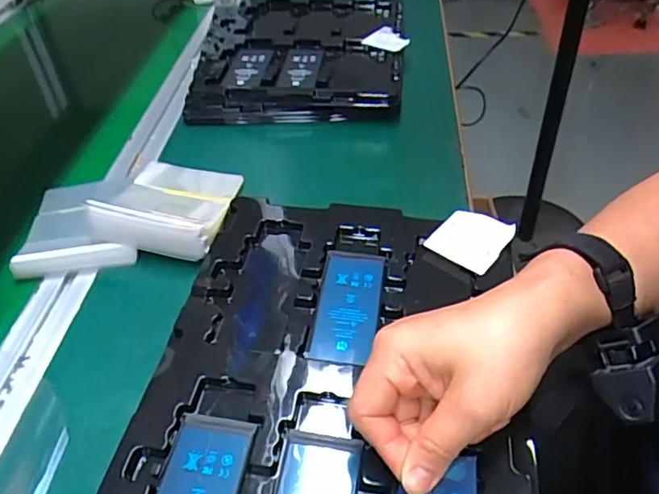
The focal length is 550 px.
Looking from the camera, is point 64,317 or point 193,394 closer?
point 193,394

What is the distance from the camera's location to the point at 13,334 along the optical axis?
39.5cm

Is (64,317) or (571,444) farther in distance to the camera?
(571,444)

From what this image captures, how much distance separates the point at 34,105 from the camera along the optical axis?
0.983 meters

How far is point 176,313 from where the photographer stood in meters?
0.393

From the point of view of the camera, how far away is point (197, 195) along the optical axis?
48.3cm

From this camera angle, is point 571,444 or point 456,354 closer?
point 456,354

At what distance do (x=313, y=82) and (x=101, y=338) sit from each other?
0.343 meters

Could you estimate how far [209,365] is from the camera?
347 mm

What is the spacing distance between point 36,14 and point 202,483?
0.859m

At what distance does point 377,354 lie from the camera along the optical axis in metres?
0.284

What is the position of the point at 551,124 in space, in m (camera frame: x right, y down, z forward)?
(0.476, -0.263, 1.185)

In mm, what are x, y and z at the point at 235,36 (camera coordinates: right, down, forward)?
(-114, -257, 669)

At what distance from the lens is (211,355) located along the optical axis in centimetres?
35.2

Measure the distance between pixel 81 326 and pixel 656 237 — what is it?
379 mm

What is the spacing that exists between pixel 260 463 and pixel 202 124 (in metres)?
0.382

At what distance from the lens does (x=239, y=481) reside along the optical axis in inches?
11.78

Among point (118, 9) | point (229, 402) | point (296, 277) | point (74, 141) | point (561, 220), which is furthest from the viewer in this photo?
point (561, 220)

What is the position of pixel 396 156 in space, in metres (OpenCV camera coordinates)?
(0.068, -0.091, 0.555)

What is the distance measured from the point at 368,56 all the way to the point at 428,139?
14.8 centimetres

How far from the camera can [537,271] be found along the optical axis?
11.72 inches

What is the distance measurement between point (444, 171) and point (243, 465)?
330mm

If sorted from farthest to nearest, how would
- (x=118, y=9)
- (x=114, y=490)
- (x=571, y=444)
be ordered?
(x=118, y=9), (x=571, y=444), (x=114, y=490)
